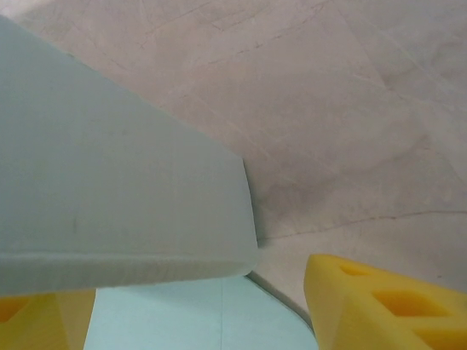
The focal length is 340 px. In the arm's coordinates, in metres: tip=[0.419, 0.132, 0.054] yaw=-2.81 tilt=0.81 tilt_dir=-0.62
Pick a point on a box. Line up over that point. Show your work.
Box: pixel (95, 172)
Spot straight below the gripper: (198, 272)
Gap right in the image ~ -0.001 m
Gap up in the image ~ 0.026 m
Image right, in the arm's axes = (cos(yaw), sin(yaw)) = (cos(-2.81), sin(-2.81)) = (-0.946, -0.326)
Image up, in the arm's axes = (-sin(yaw), cos(yaw)) = (0.326, -0.946)
Move = gap right * image right + gap up * image up = -0.001 * (-0.946, -0.326) + 0.026 * (0.326, -0.946) = (0.009, -0.024) m
New position = tip + move = (0.419, 0.132) + (0.009, -0.024) = (0.428, 0.108) m
Length of the move = sqrt(0.009**2 + (-0.024)**2) = 0.026 m
Lined up to begin with (within 0.02 m)? 0.026 >= 0.02, so no
